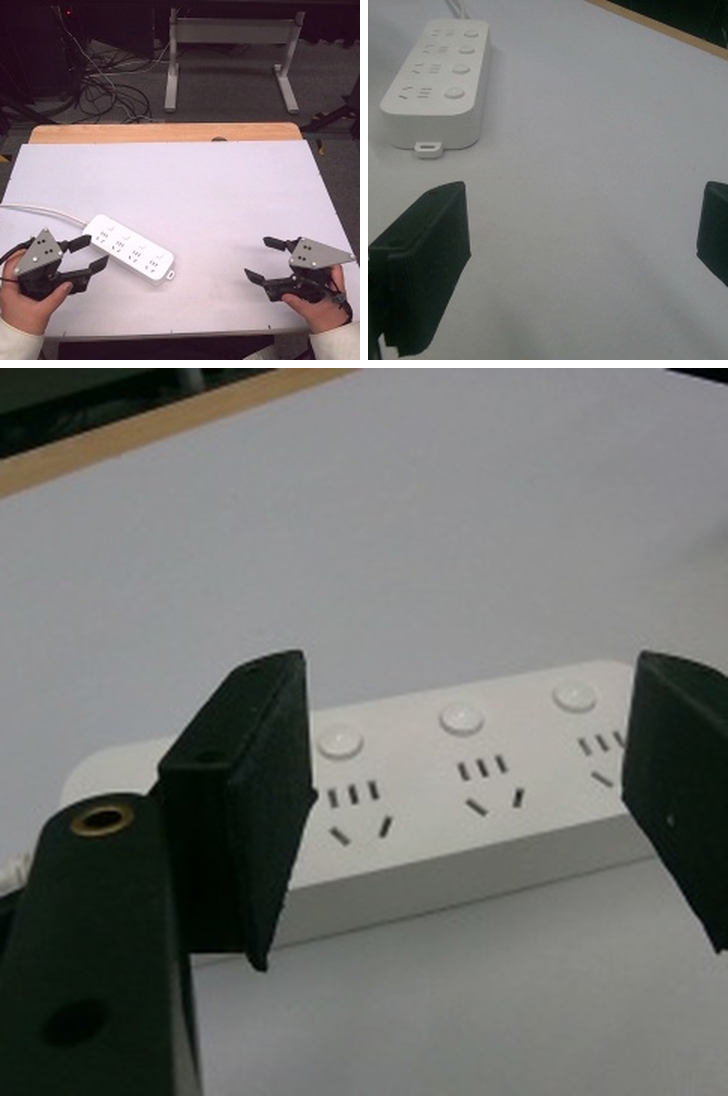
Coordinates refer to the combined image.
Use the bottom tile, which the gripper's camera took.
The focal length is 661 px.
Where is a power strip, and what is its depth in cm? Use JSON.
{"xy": [450, 769], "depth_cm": 21.4}
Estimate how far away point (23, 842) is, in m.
0.23
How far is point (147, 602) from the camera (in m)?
0.33
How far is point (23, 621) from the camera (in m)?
0.32
